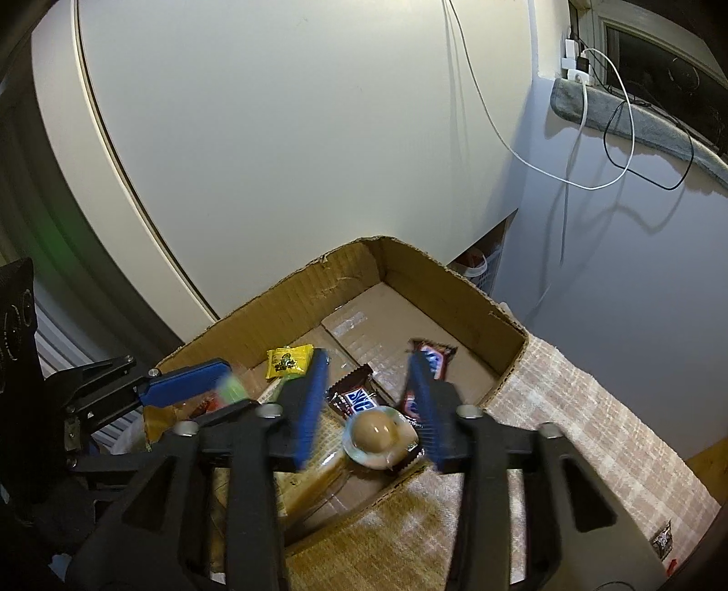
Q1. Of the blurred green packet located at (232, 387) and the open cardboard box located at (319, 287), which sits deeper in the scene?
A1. open cardboard box

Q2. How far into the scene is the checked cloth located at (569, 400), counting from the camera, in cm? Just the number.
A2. 17.1

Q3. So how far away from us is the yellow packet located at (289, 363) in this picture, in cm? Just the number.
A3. 22.2

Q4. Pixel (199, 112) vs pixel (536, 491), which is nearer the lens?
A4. pixel (536, 491)

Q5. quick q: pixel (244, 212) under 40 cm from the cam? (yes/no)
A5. yes

